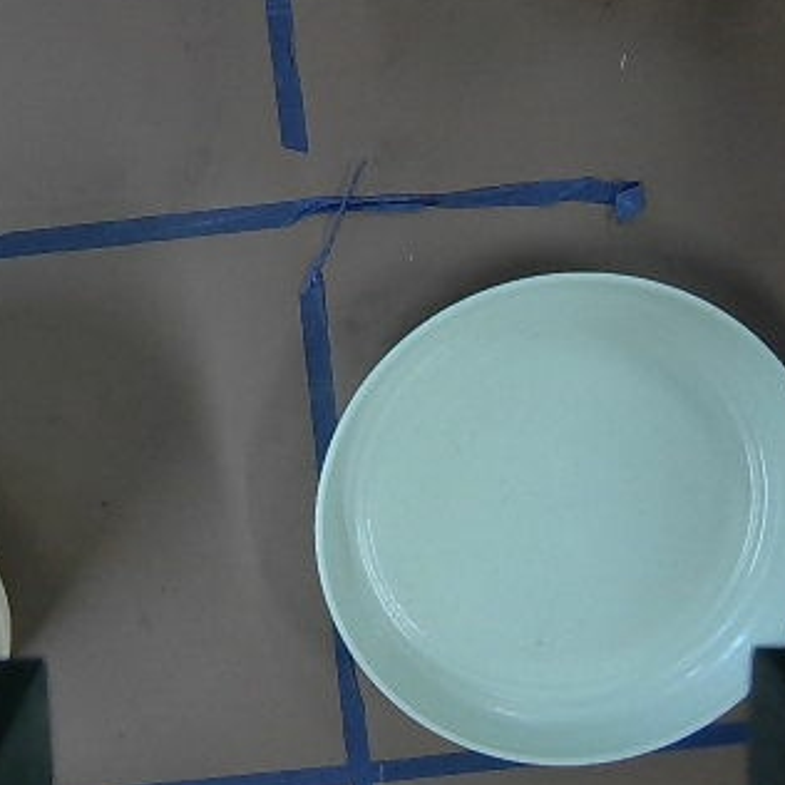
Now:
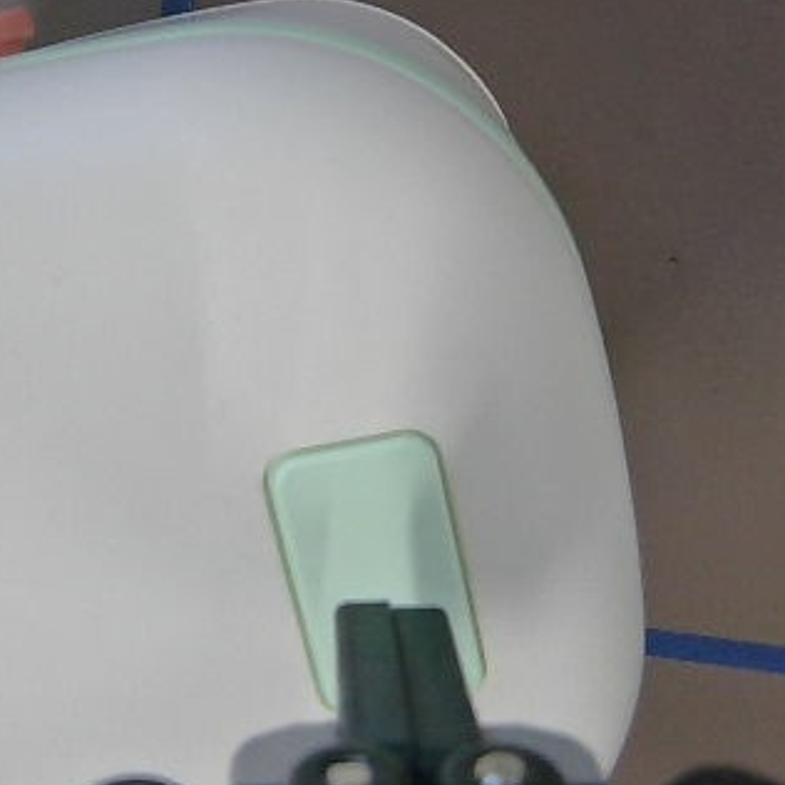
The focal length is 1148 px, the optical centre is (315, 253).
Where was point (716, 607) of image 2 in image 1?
[219, 752]
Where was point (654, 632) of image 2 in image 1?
[185, 783]
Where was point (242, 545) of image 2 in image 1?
out of view
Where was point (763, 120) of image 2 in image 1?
[132, 395]
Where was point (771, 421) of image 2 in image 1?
[210, 603]
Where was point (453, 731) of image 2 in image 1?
on the gripper
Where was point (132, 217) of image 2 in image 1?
out of view
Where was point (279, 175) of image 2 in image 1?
out of view
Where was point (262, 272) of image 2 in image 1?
out of view
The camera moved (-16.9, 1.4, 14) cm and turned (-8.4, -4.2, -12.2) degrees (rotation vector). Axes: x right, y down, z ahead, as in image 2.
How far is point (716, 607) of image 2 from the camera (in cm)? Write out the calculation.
Same point in image 1: (219, 752)
Lens distortion: small
Without the rotation = (219, 752) rotated by (8.4, 4.2, 12.2) degrees = (225, 541)
Shift in x = 225 - 716 = -491 px
Pixels from centre = 225 - 315 = -90 px
Depth = (focal length * move right - pixels from centre * move ahead) / shift = (1148 * (-16.9) - (-90) * 14) / (-491) = (-19401.2 - (-1260)) / (-491) = -18141.2 / (-491) = 36.9 cm
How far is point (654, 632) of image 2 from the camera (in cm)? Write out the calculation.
Same point in image 1: (185, 783)
Lens distortion: small
Without the rotation = (185, 783) rotated by (8.4, 4.2, 12.2) degrees = (189, 560)
Shift in x = 189 - 654 = -465 px
Pixels from centre = 189 - 315 = -126 px
Depth = (focal length * move right - pixels from centre * move ahead) / shift = (1148 * (-16.9) - (-126) * 14) / (-465) = (-19401.2 - (-1764)) / (-465) = -17637.2 / (-465) = 37.9 cm
